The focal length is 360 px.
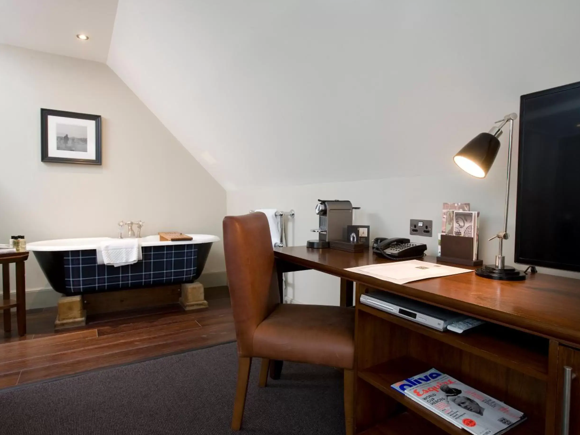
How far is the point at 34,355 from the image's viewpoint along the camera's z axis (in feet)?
7.99

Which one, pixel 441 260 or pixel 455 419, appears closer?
pixel 455 419

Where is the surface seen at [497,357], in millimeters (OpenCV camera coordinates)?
(517, 348, 871)

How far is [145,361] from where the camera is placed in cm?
231

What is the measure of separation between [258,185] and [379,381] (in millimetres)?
2584

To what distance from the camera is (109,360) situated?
2.34 metres

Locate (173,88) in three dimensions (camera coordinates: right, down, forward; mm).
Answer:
(-1030, -1150, 3195)

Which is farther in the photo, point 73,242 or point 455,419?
point 73,242

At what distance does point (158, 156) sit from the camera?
409 cm

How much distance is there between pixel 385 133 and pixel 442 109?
0.38 m

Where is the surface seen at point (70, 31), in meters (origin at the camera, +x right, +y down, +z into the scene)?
(-1.85, -1.58, 3.09)

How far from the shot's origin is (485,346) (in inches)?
36.6

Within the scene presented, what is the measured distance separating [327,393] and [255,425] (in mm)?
435

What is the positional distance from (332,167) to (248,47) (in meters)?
0.93

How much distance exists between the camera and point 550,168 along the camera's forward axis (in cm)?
97

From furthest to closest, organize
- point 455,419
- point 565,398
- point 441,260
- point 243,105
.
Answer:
point 243,105, point 441,260, point 455,419, point 565,398

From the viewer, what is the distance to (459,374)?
1.49 metres

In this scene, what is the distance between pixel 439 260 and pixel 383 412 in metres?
0.68

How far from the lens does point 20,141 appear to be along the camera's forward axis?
137 inches

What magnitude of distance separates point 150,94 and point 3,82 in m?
1.26

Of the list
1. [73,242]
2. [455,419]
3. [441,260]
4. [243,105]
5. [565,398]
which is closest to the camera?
[565,398]

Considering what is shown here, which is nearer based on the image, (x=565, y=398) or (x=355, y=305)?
(x=565, y=398)

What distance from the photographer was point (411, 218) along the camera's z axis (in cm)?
196
